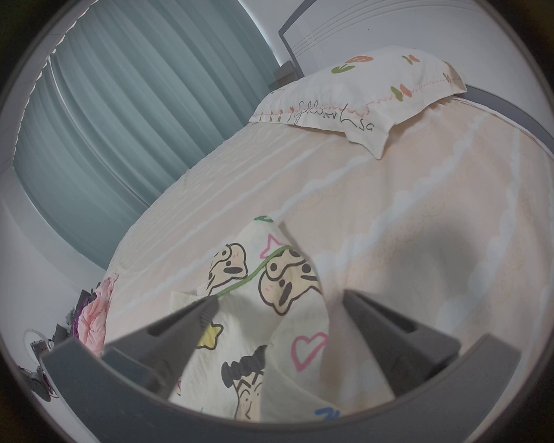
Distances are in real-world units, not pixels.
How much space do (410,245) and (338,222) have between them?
5.4cm

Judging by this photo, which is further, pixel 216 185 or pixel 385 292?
pixel 216 185

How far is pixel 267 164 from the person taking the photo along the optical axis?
0.816 feet

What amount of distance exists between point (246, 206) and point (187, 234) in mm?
129

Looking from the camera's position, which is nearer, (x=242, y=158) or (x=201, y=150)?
(x=242, y=158)

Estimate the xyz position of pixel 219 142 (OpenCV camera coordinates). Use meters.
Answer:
(-0.471, -0.656, 1.098)

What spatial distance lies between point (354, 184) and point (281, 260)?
9.8 centimetres

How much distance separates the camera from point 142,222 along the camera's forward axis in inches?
27.30

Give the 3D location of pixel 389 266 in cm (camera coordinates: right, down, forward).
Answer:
(6.8, 2.7, 7.4)

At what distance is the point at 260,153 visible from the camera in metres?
0.310

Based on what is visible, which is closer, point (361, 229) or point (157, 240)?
point (361, 229)

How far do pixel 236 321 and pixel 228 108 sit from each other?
4.416 feet

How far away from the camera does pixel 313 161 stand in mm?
185

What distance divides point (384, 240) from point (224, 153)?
60.4 cm

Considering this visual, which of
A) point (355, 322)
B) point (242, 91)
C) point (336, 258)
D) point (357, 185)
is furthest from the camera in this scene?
point (242, 91)

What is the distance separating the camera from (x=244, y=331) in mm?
82

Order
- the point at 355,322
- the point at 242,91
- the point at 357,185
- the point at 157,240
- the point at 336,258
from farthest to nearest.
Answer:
the point at 242,91 → the point at 157,240 → the point at 357,185 → the point at 336,258 → the point at 355,322

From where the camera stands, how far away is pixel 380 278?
74mm

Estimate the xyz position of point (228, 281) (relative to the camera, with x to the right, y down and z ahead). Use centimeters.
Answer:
(-3.5, 4.3, 10.1)

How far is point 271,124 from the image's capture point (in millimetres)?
442

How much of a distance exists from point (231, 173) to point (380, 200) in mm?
296

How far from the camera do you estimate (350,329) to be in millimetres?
65

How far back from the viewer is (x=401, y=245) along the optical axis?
77mm
